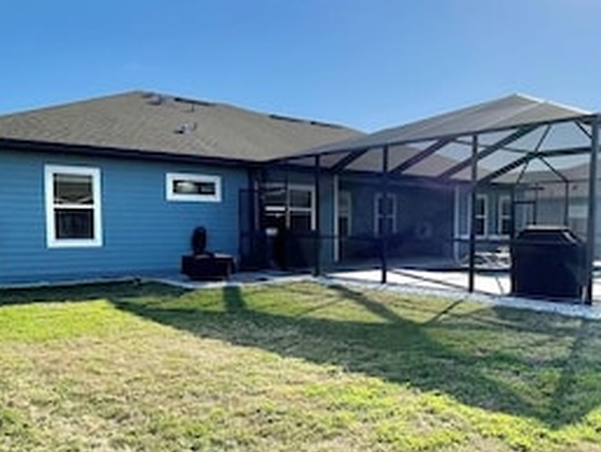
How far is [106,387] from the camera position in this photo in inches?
180

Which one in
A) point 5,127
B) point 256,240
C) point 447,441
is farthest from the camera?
point 256,240

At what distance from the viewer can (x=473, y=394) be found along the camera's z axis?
403cm

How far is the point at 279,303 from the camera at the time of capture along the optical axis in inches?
343

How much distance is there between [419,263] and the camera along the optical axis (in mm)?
15532

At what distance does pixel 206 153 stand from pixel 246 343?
23.9 ft

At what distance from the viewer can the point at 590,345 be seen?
214 inches

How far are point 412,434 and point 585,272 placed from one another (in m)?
5.49

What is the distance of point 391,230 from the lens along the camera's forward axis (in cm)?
1611

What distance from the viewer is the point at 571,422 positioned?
11.1 feet

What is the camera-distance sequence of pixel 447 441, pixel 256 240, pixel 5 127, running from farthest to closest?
pixel 256 240 > pixel 5 127 > pixel 447 441

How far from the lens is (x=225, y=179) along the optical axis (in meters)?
13.3

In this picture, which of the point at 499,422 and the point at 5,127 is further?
the point at 5,127

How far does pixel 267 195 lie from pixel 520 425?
10651 millimetres

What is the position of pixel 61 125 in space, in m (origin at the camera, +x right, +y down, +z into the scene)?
(-4.29, -1.81, 12.05)

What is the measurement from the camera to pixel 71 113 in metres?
13.0

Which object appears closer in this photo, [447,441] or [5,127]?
[447,441]

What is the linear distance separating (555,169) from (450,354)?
10270 mm

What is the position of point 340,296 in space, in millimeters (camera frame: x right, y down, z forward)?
(712, 1145, 9333)

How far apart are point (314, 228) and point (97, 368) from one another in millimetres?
9051

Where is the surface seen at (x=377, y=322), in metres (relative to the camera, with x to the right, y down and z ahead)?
(0.99, 1.18, 7.04)

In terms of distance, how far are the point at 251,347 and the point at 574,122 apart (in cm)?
547
